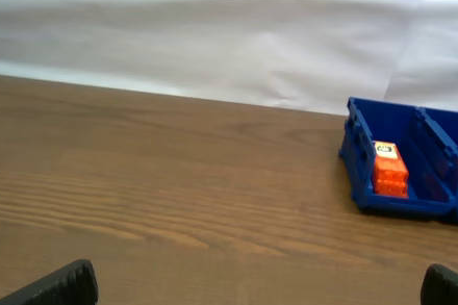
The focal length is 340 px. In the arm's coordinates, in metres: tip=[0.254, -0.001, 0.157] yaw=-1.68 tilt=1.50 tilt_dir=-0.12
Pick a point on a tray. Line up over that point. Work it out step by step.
Tray: at (415, 209)
Spot straight below the gripper: below the picture
Error right in the picture ≈ 0.182 m
Error up in the picture ≈ 0.237 m
Picture right, in the arm's axes = (cos(yaw), sin(yaw)) = (cos(-1.68), sin(-1.68)) = (-0.109, -0.994)
Picture up, in the arm's axes = (-sin(yaw), cos(yaw)) = (0.994, -0.109)
Move = error right × picture right + error up × picture up = 0.182 × (-0.109, -0.994) + 0.237 × (0.994, -0.109) = (0.216, -0.207) m
New position = tip + move = (0.254, -0.001) + (0.216, -0.207) = (0.470, -0.208) m
Length of the move = √(0.216² + (-0.207)²) = 0.299 m
Lined up already (within 0.02 m)? 0.299 ≥ 0.02, so no
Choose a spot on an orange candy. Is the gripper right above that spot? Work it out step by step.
Orange candy: at (390, 169)
Spot straight below the gripper: below the picture
Error right in the picture ≈ 0.159 m
Error up in the picture ≈ 0.279 m
Picture right, in the arm's axes = (cos(yaw), sin(yaw)) = (cos(-1.68), sin(-1.68)) = (-0.109, -0.994)
Picture up, in the arm's axes = (-sin(yaw), cos(yaw)) = (0.994, -0.109)
Move = error right × picture right + error up × picture up = 0.159 × (-0.109, -0.994) + 0.279 × (0.994, -0.109) = (0.260, -0.188) m
New position = tip + move = (0.254, -0.001) + (0.260, -0.188) = (0.514, -0.189) m
Length of the move = √(0.260² + (-0.188)²) = 0.321 m
Lined up (within 0.02 m)? 0.321 ≥ 0.02, so no
